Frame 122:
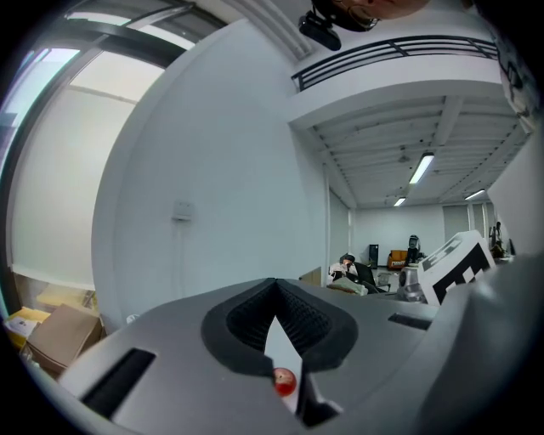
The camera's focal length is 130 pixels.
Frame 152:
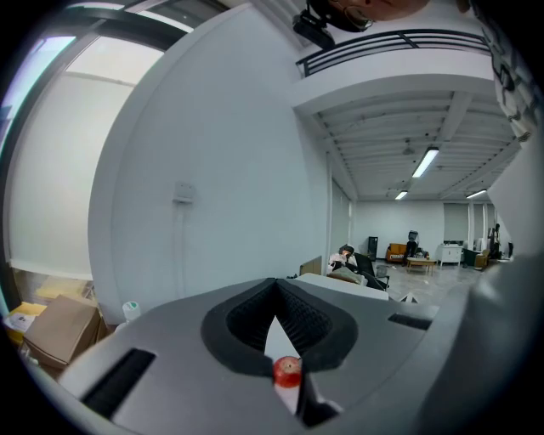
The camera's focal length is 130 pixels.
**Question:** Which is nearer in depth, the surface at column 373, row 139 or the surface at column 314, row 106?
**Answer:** surface at column 314, row 106

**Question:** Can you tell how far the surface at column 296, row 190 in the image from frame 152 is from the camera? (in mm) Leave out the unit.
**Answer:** 1152

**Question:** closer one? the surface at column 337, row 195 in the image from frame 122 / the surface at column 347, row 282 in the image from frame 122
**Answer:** surface at column 347, row 282 in the image from frame 122

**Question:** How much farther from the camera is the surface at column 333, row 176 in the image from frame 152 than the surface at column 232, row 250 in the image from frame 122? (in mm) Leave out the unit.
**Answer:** 2069

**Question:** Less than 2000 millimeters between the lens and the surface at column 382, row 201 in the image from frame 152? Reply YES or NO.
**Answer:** NO.

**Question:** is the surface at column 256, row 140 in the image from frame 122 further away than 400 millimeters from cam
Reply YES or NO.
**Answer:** YES.

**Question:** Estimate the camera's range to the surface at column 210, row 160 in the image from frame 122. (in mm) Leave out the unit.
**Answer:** 610

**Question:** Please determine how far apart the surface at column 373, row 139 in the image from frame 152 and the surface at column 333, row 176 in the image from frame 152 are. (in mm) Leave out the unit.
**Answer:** 1237

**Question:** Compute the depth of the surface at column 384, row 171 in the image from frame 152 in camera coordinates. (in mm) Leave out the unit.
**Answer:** 2543

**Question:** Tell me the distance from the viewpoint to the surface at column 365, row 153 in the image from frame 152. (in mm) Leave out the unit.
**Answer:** 2048

